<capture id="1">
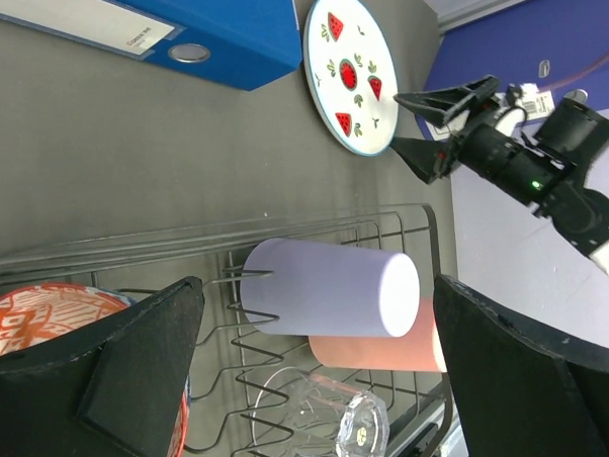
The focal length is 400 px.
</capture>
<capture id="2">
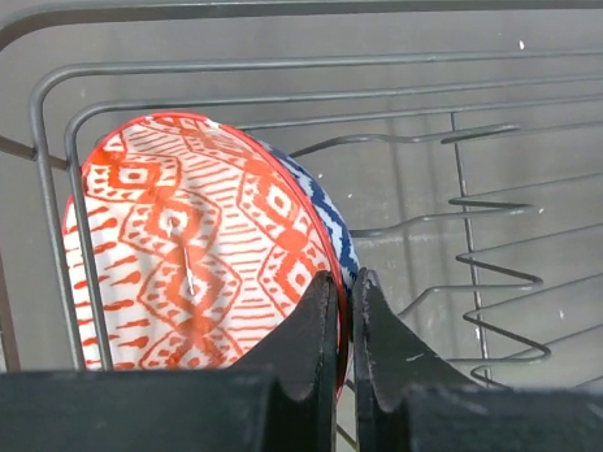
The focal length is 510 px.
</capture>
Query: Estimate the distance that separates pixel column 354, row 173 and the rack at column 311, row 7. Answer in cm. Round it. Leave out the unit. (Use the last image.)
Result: 10
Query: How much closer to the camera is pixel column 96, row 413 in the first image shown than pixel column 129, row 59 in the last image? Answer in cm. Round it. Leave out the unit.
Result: 20
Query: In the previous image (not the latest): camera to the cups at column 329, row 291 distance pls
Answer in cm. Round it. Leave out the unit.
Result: 28
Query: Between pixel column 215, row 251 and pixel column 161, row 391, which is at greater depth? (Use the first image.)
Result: pixel column 215, row 251
